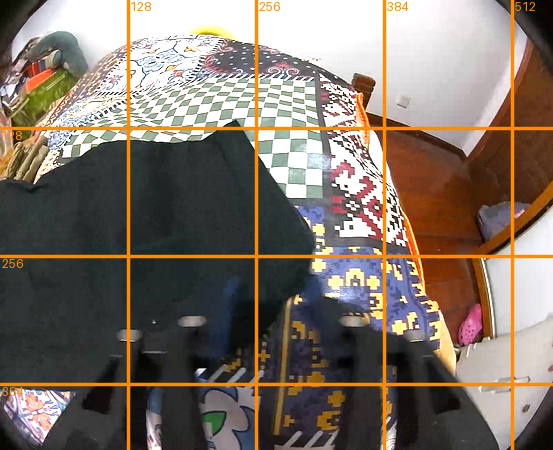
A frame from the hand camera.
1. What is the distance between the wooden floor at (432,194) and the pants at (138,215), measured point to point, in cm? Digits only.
136.8
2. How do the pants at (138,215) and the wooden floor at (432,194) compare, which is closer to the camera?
pants
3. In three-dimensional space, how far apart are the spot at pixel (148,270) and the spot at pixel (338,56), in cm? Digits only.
134.7
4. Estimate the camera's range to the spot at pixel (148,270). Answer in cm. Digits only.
11.6
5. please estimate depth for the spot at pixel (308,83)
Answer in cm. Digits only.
24.2
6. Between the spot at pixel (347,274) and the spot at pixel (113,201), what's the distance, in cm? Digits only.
16.8
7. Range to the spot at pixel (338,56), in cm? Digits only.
86.9
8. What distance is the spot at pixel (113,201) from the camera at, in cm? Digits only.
12.2
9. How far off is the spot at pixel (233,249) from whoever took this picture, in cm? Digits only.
12.9
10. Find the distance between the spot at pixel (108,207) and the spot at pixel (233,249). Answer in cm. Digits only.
9.7
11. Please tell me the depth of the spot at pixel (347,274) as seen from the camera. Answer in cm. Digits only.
12.6
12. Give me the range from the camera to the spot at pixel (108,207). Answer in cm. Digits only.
12.0
